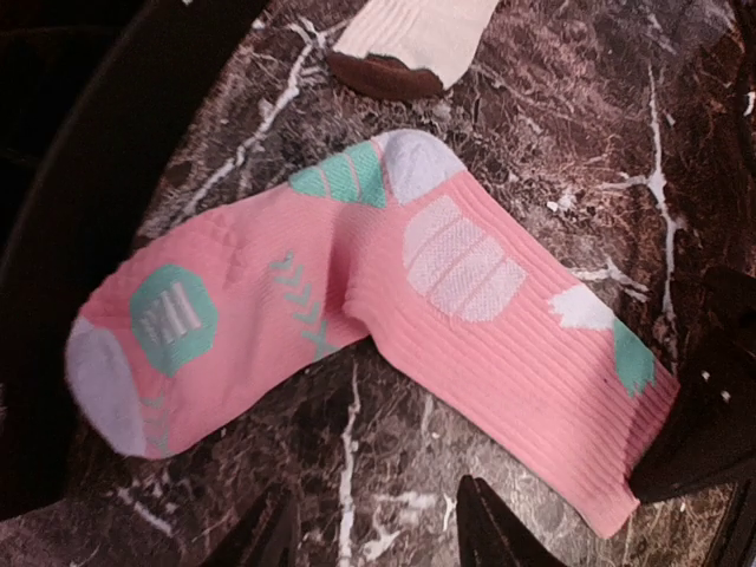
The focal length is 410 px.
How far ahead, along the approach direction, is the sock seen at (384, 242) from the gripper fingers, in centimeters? 9.6 cm.
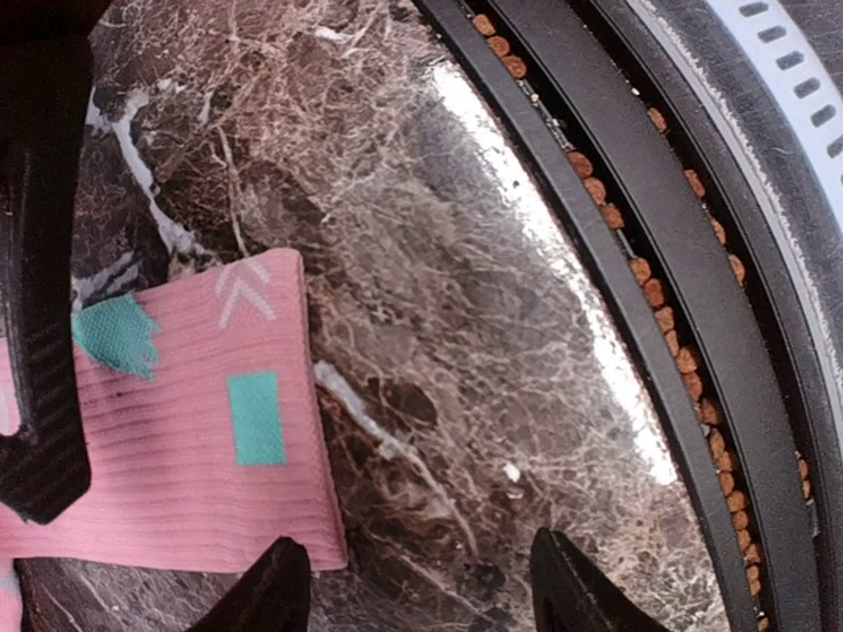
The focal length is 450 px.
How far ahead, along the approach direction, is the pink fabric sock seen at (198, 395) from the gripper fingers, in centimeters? 3.0 cm.
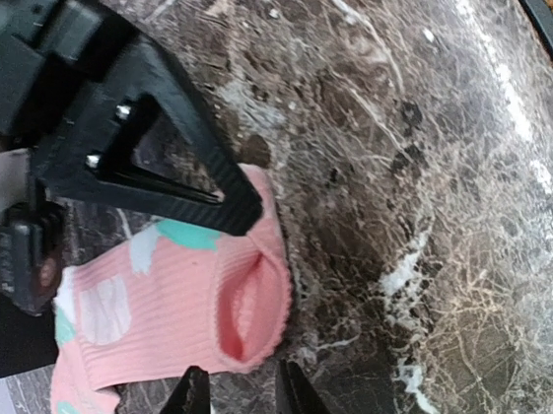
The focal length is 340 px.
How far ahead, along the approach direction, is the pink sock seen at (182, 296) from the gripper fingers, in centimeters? 6.7 cm.
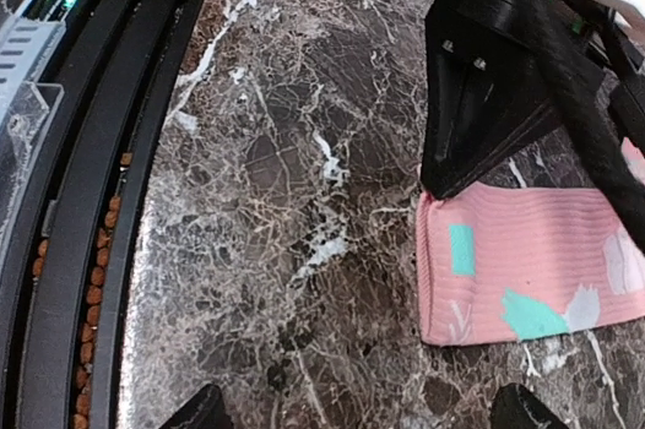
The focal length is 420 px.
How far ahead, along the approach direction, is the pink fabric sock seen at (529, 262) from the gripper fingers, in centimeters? 10.6 cm.
